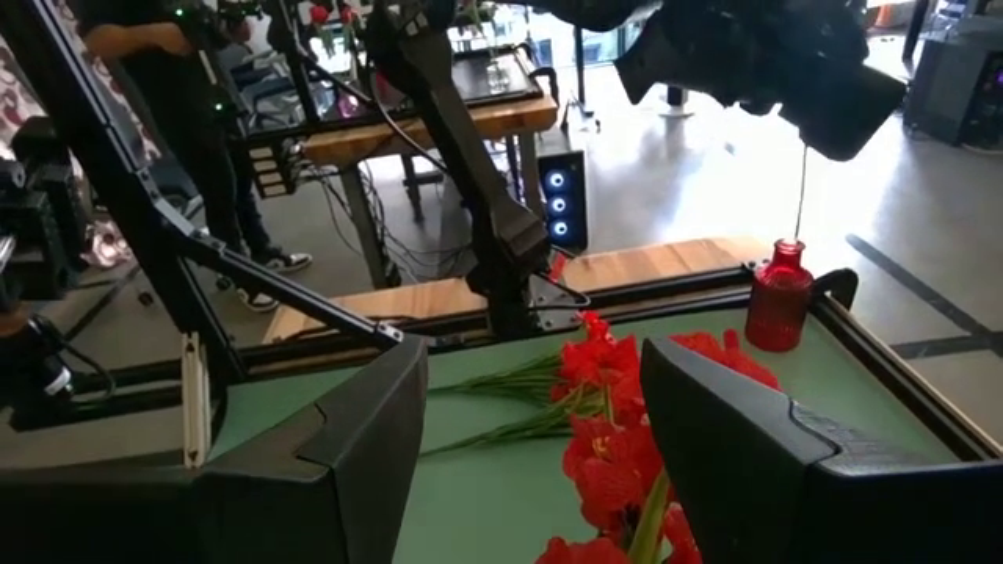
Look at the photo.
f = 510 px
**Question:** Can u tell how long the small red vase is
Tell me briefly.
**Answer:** About 5.0 inches.

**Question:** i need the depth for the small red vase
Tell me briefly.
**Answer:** Around 22.0 inches.

